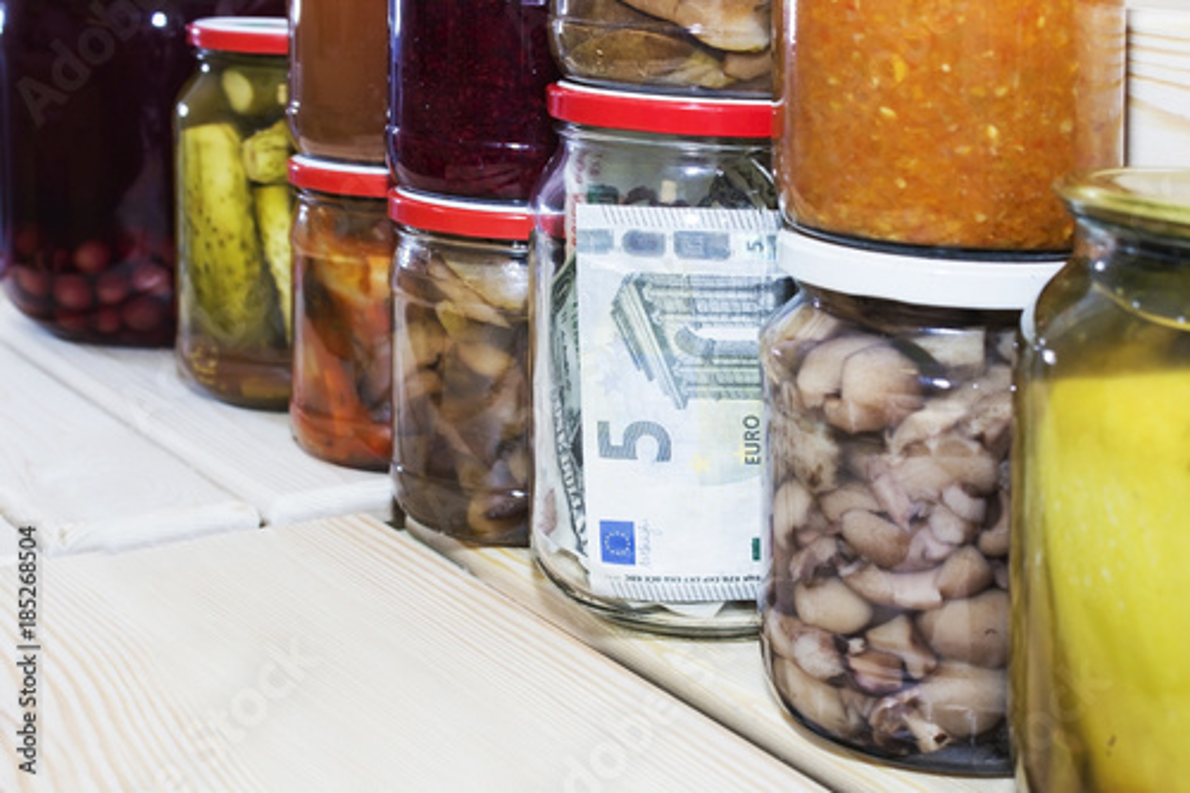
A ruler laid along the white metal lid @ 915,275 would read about 7.3 centimeters.
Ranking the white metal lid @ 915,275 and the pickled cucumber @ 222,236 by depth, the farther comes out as the pickled cucumber.
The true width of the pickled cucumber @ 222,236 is 3.2 centimeters.
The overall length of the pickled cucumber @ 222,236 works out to 9.7 centimeters.
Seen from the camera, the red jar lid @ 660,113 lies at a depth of 76.6 centimeters.
